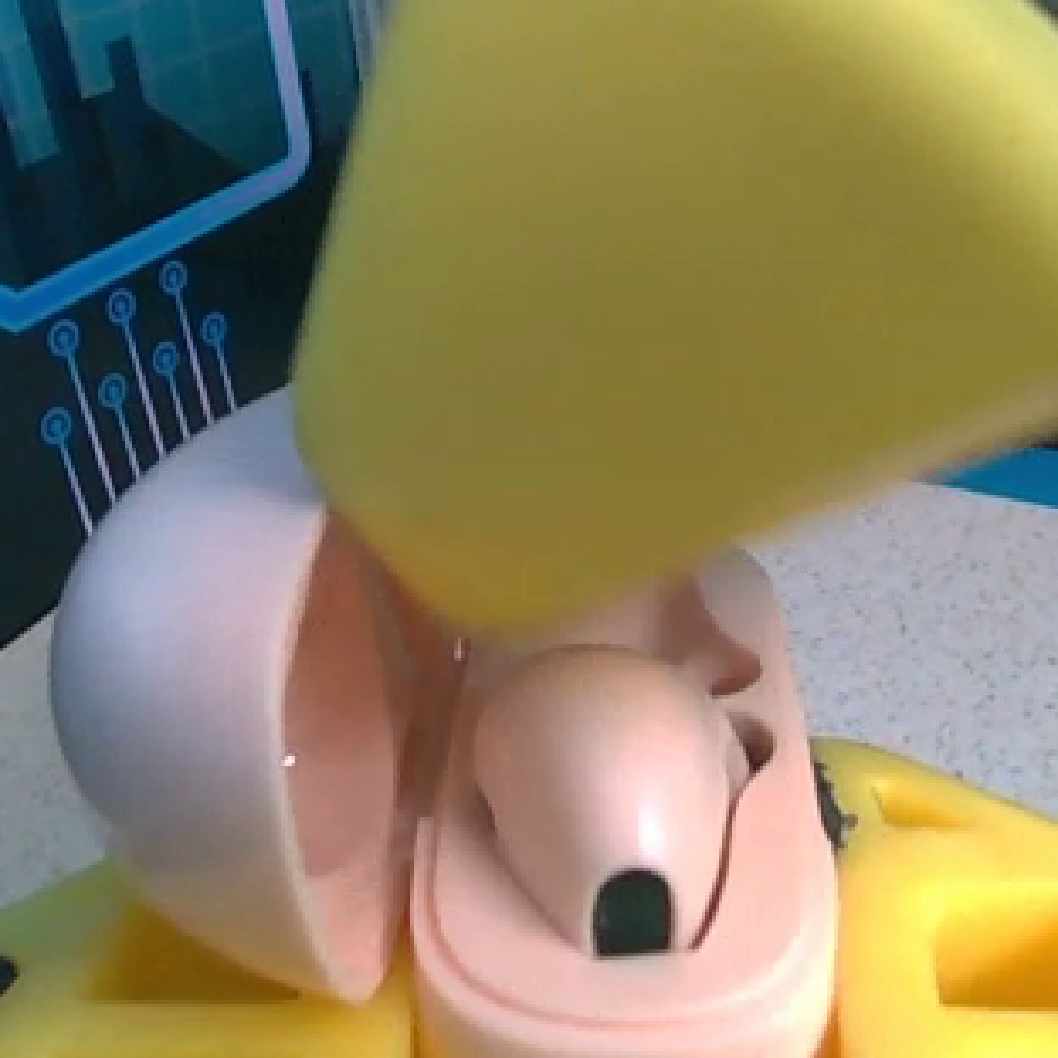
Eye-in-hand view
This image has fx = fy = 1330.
Knock the seated earbud located at (x=605, y=754) into the lid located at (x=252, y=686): which way does the lid go on camera, left or right?
Answer: left
If the seated earbud located at (x=605, y=754) were moved to the other side of the lid, which way would it travel in the picture, left or right?
Answer: left
If this photo were cut into a left photo and a right photo, which one, right or left, would the pink charging case located at (x=313, y=778) mostly fit into?
Answer: left
